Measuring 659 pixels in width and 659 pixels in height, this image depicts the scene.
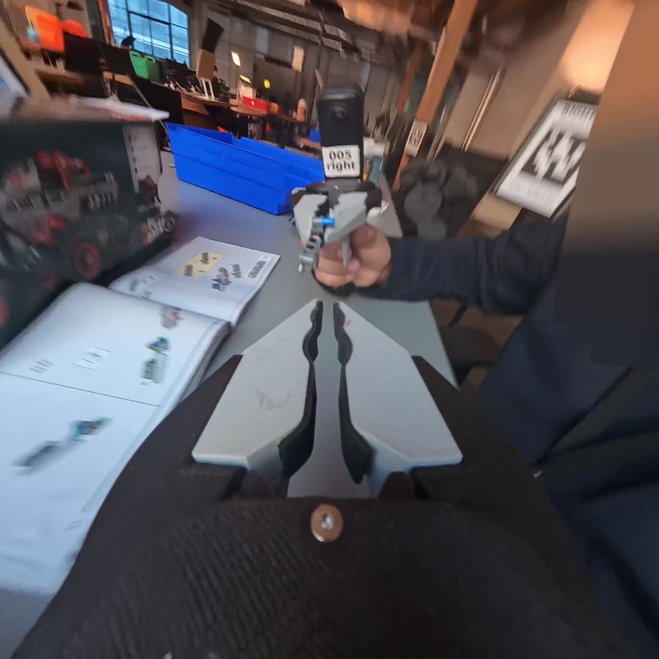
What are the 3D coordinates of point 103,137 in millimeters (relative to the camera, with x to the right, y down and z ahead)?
(-195, -166, 239)

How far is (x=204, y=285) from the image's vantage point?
0.32 m

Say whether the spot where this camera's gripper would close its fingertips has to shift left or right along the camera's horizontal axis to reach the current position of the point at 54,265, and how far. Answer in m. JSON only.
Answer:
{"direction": "left", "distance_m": 0.217}

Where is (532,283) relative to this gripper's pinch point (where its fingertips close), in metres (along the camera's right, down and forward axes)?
(0.267, -0.045, 0.212)

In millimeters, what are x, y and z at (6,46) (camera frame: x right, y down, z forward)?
(-353, -309, 302)

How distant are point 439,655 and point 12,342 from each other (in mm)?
295

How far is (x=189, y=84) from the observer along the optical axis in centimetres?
277.6

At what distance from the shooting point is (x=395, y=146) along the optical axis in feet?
10.82

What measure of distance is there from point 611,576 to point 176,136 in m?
0.86

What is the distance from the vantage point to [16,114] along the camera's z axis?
18.7 cm

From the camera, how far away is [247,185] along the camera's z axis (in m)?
0.57

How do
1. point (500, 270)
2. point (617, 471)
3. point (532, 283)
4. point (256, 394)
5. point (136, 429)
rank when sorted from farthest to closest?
point (500, 270)
point (532, 283)
point (617, 471)
point (136, 429)
point (256, 394)

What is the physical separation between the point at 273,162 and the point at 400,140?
3444mm

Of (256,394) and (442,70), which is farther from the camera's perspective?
(442,70)

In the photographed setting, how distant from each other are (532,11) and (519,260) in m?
6.62

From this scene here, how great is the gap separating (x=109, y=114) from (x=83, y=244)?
140 millimetres

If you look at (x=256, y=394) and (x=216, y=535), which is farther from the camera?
(x=256, y=394)

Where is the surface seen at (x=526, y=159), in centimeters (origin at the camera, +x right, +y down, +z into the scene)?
(65.6, -56.8, 92.1)

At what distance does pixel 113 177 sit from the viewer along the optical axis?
259 mm

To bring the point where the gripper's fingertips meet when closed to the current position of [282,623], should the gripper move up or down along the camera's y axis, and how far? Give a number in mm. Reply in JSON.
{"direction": "down", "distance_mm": 57}

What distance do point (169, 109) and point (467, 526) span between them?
1568 millimetres

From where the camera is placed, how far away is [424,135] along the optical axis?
3.09 m

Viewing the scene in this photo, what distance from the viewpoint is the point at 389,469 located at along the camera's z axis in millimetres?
66

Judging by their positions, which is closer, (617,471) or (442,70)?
(617,471)

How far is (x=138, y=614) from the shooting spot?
4.0 cm

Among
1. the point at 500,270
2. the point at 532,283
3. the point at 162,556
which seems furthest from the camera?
the point at 500,270

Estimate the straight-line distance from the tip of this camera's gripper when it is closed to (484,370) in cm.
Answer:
44.4
